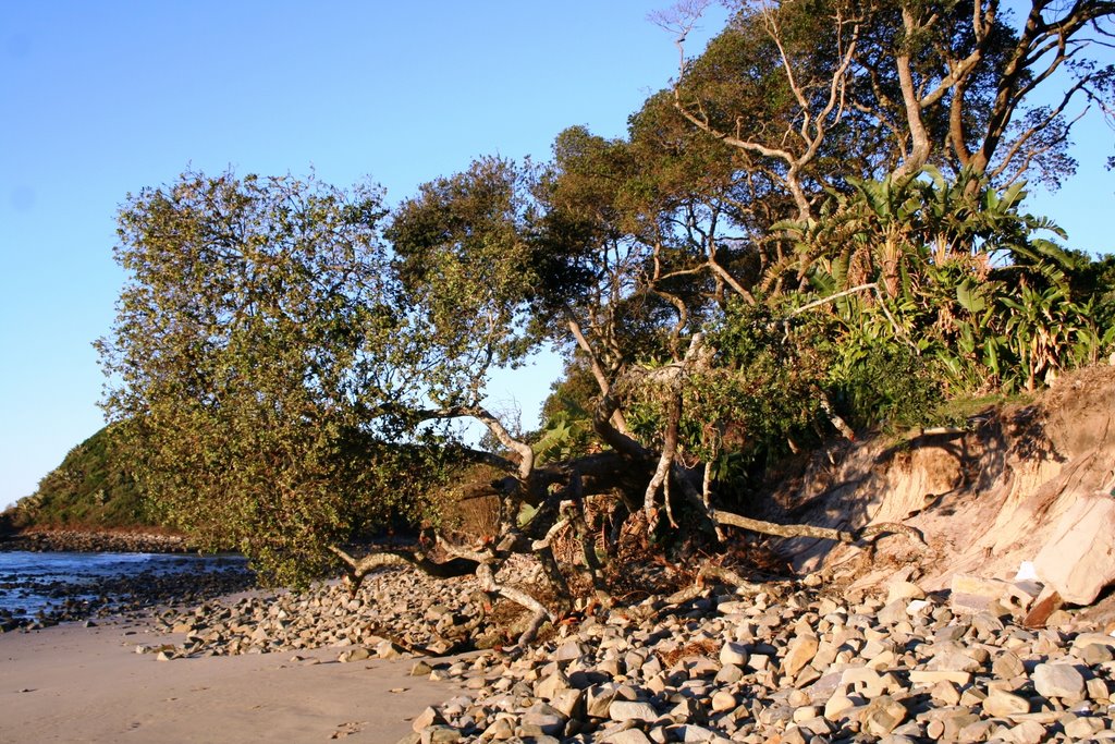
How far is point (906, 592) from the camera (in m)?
9.883
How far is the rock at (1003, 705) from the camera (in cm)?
626.2
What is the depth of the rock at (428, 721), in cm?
811.7
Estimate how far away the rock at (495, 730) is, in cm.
750.8
